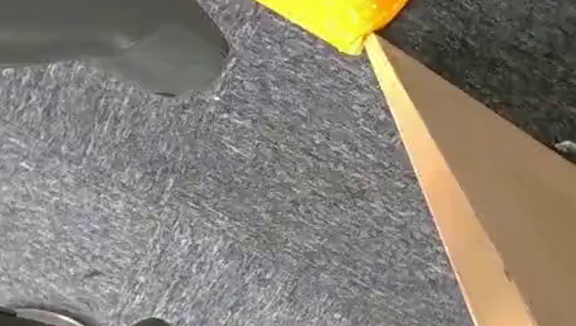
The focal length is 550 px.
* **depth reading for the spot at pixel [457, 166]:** 256 mm
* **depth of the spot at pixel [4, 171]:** 794 mm
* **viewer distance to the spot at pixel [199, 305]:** 853 mm
